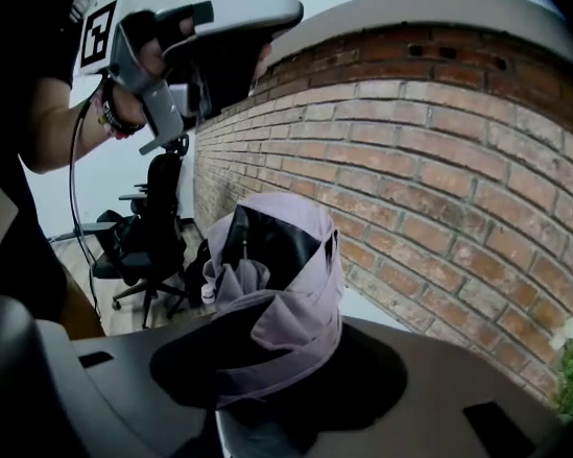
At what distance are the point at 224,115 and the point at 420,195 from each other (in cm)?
121.9

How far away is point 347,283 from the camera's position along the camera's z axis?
43.1cm

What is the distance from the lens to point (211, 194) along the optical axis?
1287mm

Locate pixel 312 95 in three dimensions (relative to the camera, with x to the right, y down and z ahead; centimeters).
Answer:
(9.0, -43.5, 42.7)

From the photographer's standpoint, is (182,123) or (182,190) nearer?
(182,123)

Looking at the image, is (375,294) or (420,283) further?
(375,294)

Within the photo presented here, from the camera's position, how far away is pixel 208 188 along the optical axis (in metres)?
1.350

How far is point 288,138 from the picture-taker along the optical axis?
0.535 meters

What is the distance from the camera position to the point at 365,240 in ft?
1.249

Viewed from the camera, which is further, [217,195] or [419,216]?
[217,195]

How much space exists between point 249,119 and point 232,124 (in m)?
0.240

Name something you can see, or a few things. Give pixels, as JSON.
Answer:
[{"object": "folded umbrella", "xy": [286, 269]}]

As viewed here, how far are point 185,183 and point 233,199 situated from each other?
4.605ft

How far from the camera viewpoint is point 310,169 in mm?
484

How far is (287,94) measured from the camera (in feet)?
1.645

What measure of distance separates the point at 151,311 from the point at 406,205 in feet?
4.869

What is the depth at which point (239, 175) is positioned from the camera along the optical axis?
0.846 m

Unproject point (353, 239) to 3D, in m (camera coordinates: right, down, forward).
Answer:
(0.178, 0.027, 0.406)
